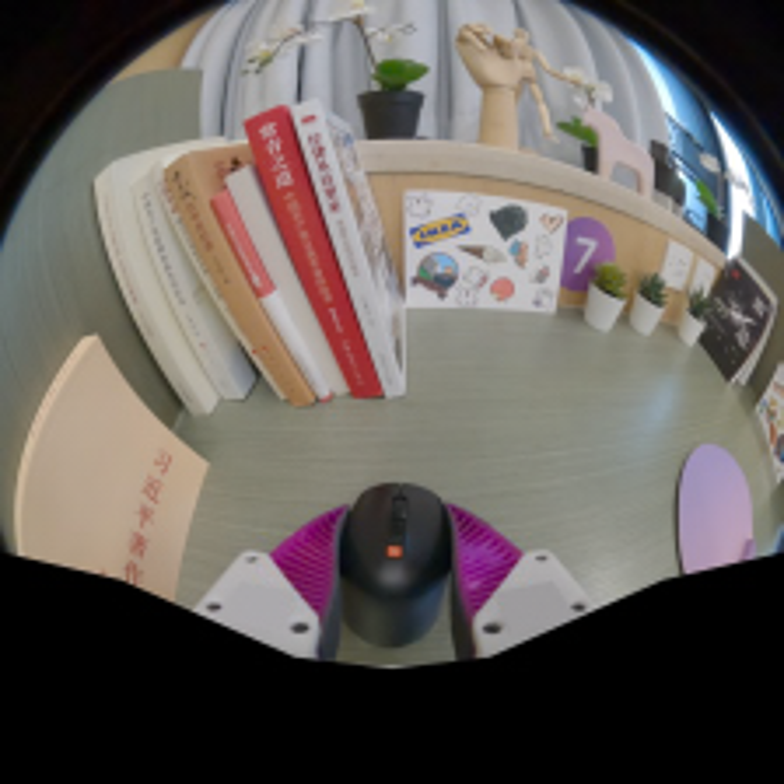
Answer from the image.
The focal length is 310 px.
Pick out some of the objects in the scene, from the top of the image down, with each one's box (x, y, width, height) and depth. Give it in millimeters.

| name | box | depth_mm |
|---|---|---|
| white book | [290, 98, 116, 301] | 154 |
| red book | [245, 105, 140, 294] | 154 |
| brown book | [164, 144, 151, 262] | 122 |
| white book | [224, 164, 126, 232] | 142 |
| white book | [133, 172, 123, 227] | 251 |
| sticker-covered white card | [402, 192, 165, 120] | 334 |
| purple round card | [560, 217, 56, 73] | 318 |
| small potted succulent | [584, 262, 42, 70] | 325 |

